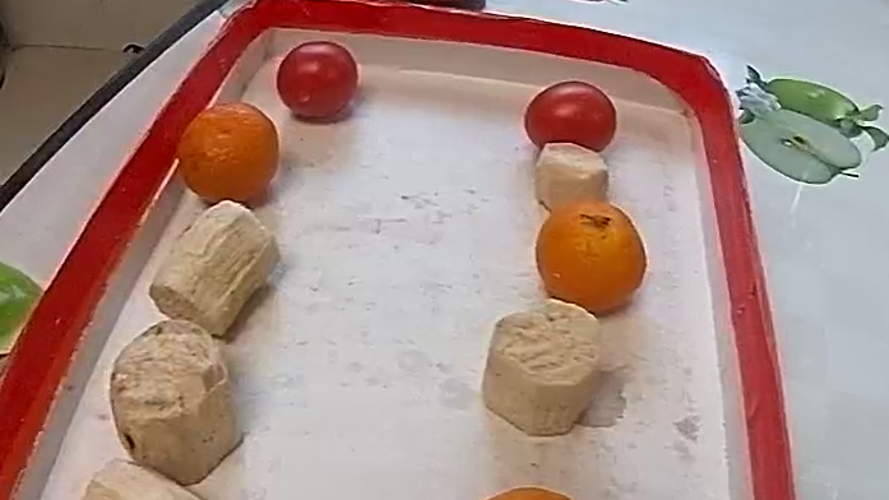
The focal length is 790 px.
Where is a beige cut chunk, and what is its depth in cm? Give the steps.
Location: (543, 366)
Edges: (530, 436), (560, 301)
Span in the image = sqrt((560 - 530)^2 + (436 - 301)^2) = 138 px
True span: about 3.8 cm
Distance from the camera = focal length * true span / span in the image = 790 * 3.8 / 138 = 21.8 cm
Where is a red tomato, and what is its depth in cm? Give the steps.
Location: (569, 114)
Edges: (526, 112), (616, 118)
Span in the image = sqrt((616 - 526)^2 + (118 - 112)^2) = 90 px
True span: about 3.4 cm
Distance from the camera = focal length * true span / span in the image = 790 * 3.4 / 90 = 29.8 cm
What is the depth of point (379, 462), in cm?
21.0
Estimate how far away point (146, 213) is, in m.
0.243
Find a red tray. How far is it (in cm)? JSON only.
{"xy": [751, 302], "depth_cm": 23.2}
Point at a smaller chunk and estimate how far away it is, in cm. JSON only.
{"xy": [573, 175], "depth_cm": 26.8}
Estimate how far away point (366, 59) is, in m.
0.321
